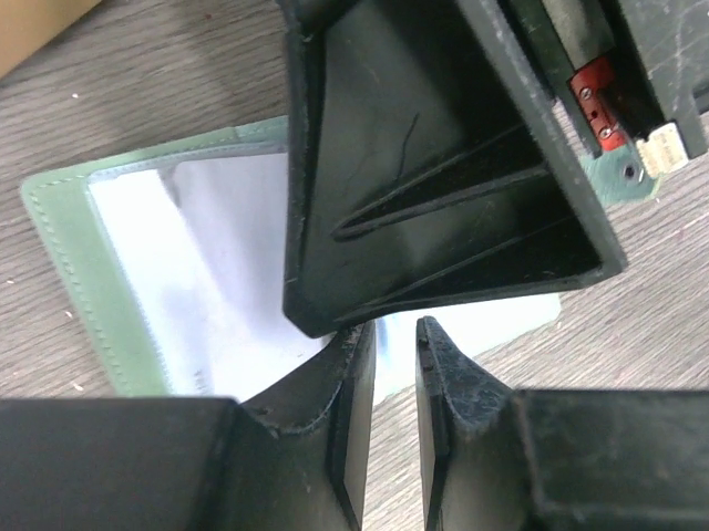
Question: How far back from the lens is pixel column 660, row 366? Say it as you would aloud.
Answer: twenty-one centimetres

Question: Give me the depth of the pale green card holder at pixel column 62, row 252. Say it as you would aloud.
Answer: fifteen centimetres

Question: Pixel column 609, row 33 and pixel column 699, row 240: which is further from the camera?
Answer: pixel column 699, row 240

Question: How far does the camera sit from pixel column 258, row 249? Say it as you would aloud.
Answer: sixteen centimetres

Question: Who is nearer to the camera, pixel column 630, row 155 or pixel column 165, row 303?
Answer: pixel column 630, row 155

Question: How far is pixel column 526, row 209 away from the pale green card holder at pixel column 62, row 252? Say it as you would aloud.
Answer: thirteen centimetres

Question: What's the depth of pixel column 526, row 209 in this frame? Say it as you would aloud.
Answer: nine centimetres

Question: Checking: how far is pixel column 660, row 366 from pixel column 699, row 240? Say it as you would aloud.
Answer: six centimetres

